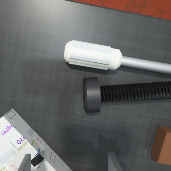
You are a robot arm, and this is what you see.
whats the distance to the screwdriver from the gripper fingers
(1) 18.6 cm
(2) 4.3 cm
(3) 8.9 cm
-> (3) 8.9 cm
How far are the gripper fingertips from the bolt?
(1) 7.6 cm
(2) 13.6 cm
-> (1) 7.6 cm
